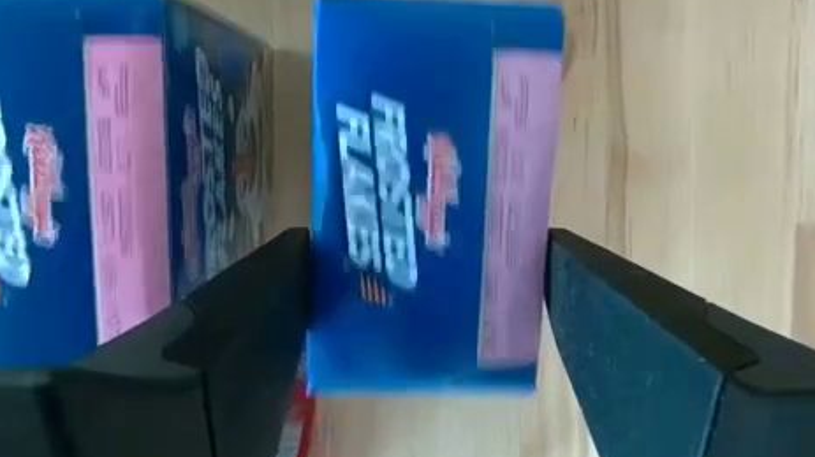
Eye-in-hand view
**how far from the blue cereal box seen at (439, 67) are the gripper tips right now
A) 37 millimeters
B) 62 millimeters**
A

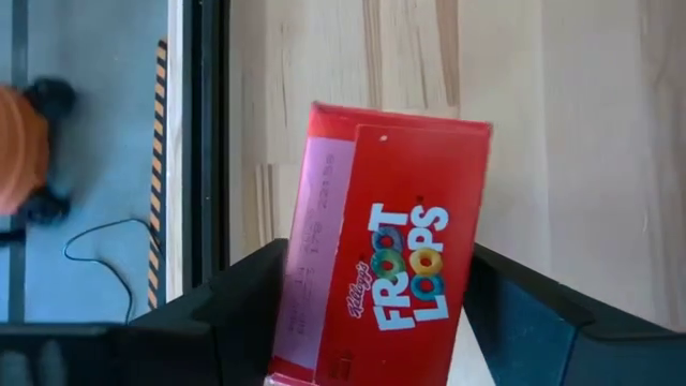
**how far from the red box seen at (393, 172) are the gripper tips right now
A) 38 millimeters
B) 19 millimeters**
A

